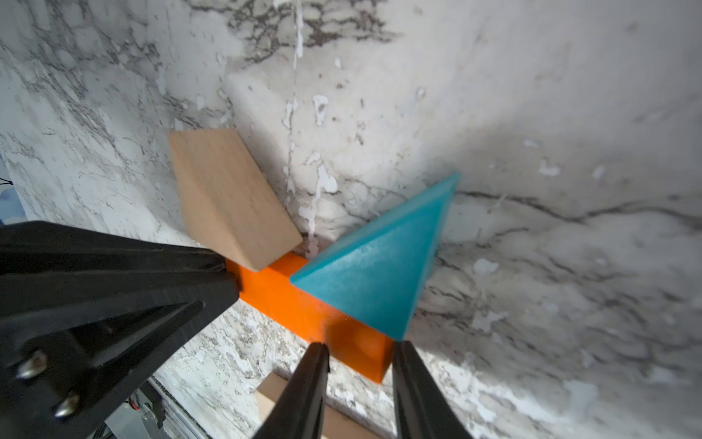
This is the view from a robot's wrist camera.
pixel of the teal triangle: (376, 266)
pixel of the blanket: Not found.
